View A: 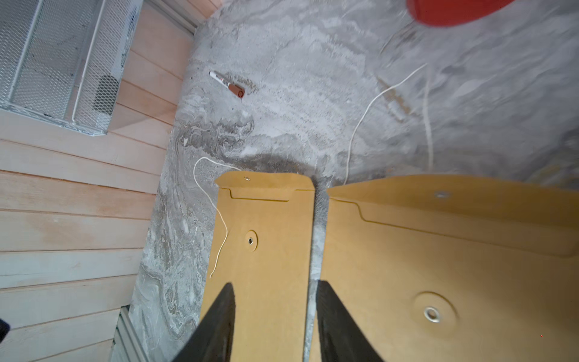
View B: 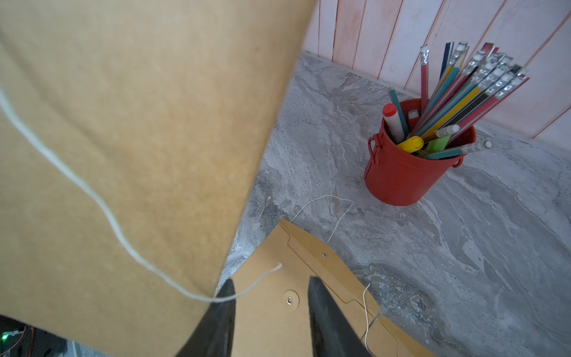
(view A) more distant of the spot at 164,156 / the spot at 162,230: The spot at 164,156.
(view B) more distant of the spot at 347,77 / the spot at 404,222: The spot at 347,77.
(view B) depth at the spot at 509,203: 29.0 centimetres.
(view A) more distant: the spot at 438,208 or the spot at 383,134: The spot at 383,134.
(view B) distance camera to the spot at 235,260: 32.2 centimetres.
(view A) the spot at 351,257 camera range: 17.6 centimetres.
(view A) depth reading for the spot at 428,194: 14.3 centimetres.
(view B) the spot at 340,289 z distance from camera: 26.6 centimetres.
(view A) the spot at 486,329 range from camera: 11.9 centimetres.
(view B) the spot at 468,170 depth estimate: 32.5 centimetres.
